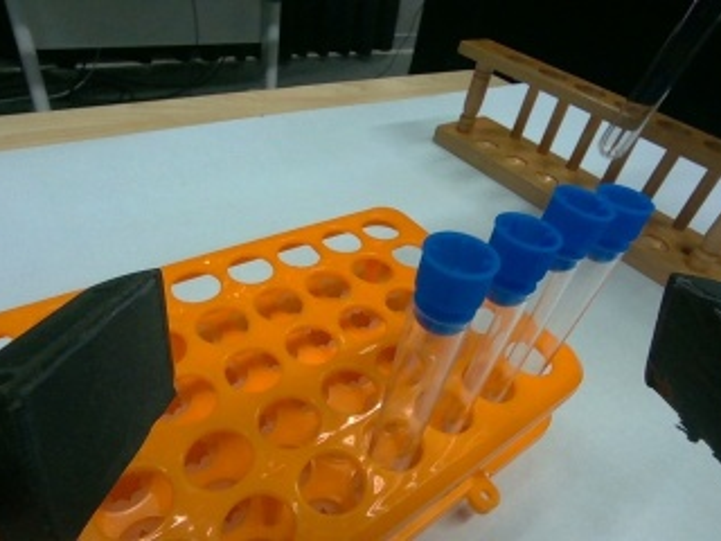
### how far is the orange tube rack at <257, 339> from the point at <710, 294> in real life
Options: 2 in | 5 in
5 in

### Seen from the camera, which is farther off, the point at <237, 176> or the orange tube rack at <257, 339>?
Options: the point at <237, 176> | the orange tube rack at <257, 339>
the point at <237, 176>

### I want to know how far the point at <566, 165> is from the camera.
Options: 28 in | 89 in | 50 in | 16 in
16 in

### Next, the distance between the point at <618, 269> and the point at <102, 476>.
Options: 13 in | 23 in
13 in

### Say the depth of the point at <528, 127>.
Options: 20 in | 13 in | 29 in
20 in

### Find the distance between the point at <102, 476> and the camera.
Options: 10 in | 5 in | 3 in
3 in

### What's the camera's distance to the point at <577, 289>?
Options: 19 in | 6 in | 33 in | 11 in
6 in

